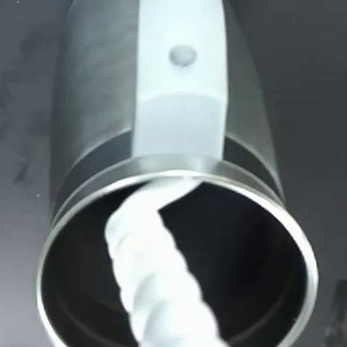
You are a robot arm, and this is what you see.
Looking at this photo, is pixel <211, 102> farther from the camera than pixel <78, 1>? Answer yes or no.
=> No.
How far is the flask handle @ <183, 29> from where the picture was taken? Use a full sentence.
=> The flask handle @ <183, 29> appears at a camera distance of 0.23 metres.
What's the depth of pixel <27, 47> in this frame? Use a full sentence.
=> The camera is separated from pixel <27, 47> by 0.43 metres.
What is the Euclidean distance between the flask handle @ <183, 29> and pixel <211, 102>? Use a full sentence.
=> From the flask handle @ <183, 29> to pixel <211, 102> it is 0.03 metres.
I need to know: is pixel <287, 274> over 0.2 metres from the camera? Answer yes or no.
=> Yes.
